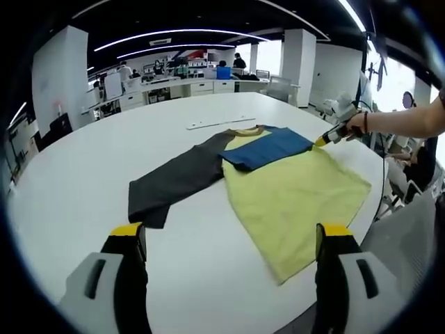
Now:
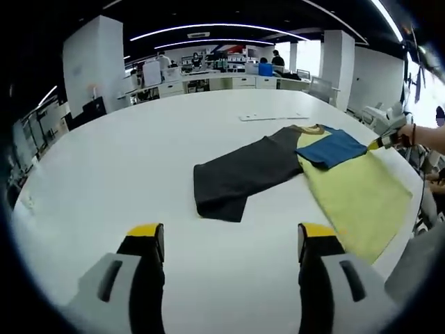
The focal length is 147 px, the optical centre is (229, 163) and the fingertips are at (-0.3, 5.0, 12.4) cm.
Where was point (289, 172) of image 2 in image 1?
[211, 178]
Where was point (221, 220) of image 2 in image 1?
[148, 227]
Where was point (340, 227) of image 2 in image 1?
[256, 232]
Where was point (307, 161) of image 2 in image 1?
[230, 165]
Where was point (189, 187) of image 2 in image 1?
[127, 200]
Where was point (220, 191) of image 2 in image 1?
[148, 202]
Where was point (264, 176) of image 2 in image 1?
[185, 184]
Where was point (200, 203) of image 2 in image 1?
[131, 215]
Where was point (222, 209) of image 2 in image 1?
[149, 218]
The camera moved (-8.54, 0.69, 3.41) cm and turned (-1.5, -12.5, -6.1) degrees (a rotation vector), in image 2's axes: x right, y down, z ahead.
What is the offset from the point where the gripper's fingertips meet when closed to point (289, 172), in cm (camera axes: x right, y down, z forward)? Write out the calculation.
Match in image 1: (211, 178)
Lens distortion: too large to triangulate
Depth ≈ 26.2 cm
Right of the camera ≈ 11.5 cm
Down from the camera ≈ 1.8 cm
From the fingertips = (right, down, depth) − fingertips = (11.5, 1.8, 26.2) − (-0.3, 5.0, 12.4) = (11.8, -3.2, 13.8) cm
Between the fingers? no
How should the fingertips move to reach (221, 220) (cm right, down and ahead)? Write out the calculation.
Match in image 1: (148, 227)
Lens distortion: too large to triangulate
Depth ≈ 19.4 cm
Right of the camera ≈ -1.1 cm
Down from the camera ≈ 7.9 cm
From the fingertips = (right, down, depth) − fingertips = (-1.1, 7.9, 19.4) − (-0.3, 5.0, 12.4) = (-0.8, 2.9, 7.0) cm
Between the fingers? no
